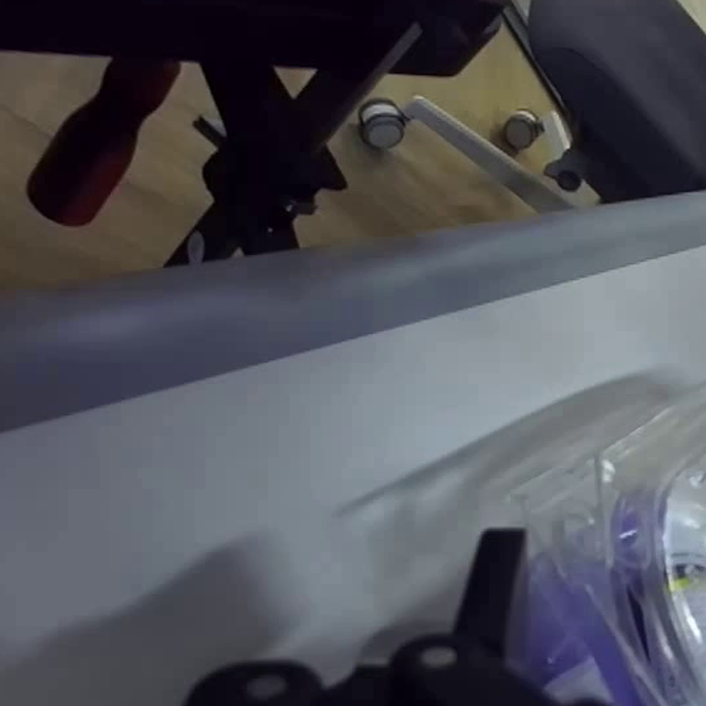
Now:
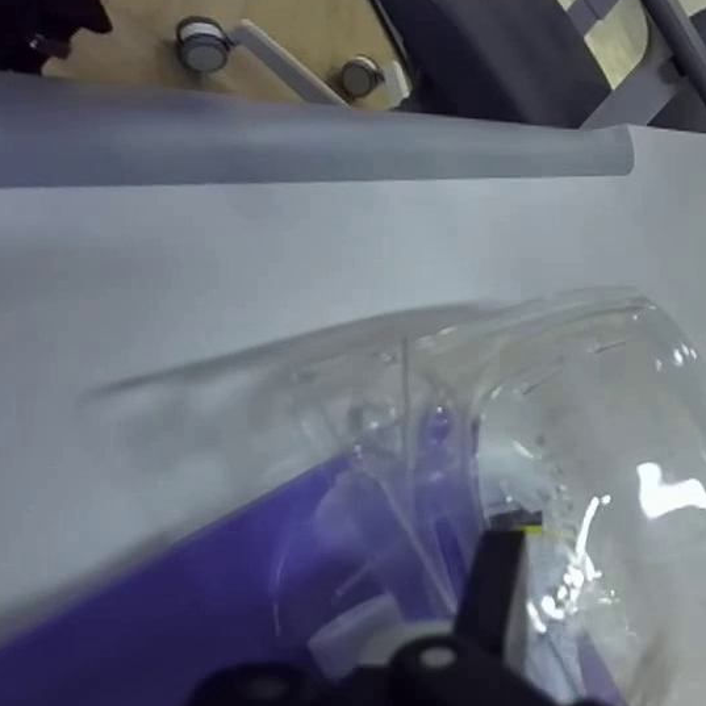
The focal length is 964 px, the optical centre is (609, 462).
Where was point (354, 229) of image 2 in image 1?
[542, 327]
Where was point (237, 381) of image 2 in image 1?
[460, 482]
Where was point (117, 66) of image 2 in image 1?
hidden
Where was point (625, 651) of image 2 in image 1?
out of view
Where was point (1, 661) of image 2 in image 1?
out of view
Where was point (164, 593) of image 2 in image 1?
hidden
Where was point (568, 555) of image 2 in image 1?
out of view
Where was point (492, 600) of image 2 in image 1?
on the gripper
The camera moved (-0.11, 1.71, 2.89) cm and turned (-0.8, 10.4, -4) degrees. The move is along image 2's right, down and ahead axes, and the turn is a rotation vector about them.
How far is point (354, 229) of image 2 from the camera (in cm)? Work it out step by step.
In image 1: (542, 327)
Lens distortion: small
With the camera's turn undone = (542, 327) rotated by (0.8, -10.4, 4) degrees = (372, 298)
Shift in y = 298 − 229 = 69 px
Pixels from centre = 298 − 462 = -164 px
Depth = (focal length × move down − pixels from centre × move ahead) / shift = (964 × 1.71 − (-164) × 2.89) / 69 = (1648.44 − (-473.96)) / 69 = 2122.4 / 69 = 30.8 cm
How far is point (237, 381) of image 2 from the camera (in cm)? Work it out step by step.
In image 1: (460, 482)
Lens distortion: small
With the camera's turn undone = (460, 482) rotated by (0.8, -10.4, 4) degrees = (273, 452)
Shift in y = 452 − 381 = 71 px
Pixels from centre = 452 − 462 = -10 px
Depth = (focal length × move down − pixels from centre × move ahead) / shift = (964 × 1.71 − (-10) × 2.89) / 71 = (1648.44 − (-28.9)) / 71 = 1677.34 / 71 = 23.6 cm
